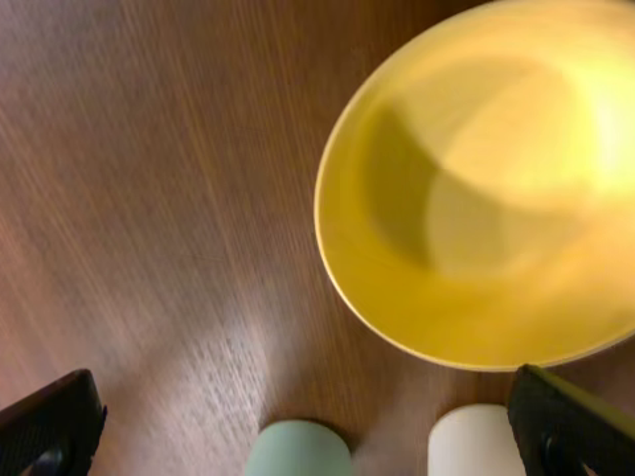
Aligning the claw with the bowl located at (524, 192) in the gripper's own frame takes 86 mm to the right and 14 mm up.
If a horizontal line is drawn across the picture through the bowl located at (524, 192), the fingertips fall below it.
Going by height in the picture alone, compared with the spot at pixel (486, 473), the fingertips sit higher.
